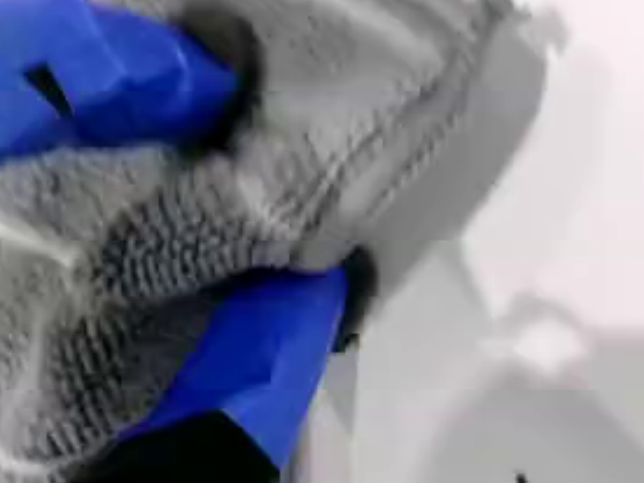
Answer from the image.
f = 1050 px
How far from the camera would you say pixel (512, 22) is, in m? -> Approximately 0.109 metres.
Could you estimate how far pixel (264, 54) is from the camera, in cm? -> Approximately 11.6 centimetres.
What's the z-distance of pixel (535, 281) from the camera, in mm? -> Approximately 120 millimetres.
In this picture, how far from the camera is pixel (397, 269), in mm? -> Approximately 129 millimetres.
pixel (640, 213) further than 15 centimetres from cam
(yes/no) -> No.
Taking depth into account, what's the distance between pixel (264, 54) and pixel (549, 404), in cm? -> Approximately 5.3 centimetres.
